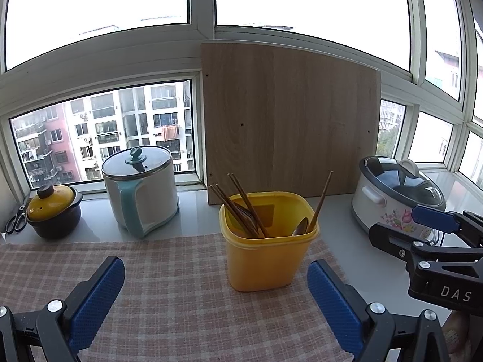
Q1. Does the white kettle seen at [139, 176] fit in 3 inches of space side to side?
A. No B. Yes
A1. A.

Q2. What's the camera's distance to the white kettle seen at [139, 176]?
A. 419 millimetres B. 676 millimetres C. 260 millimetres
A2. A.

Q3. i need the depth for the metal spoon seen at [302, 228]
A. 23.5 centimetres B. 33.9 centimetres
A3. B.

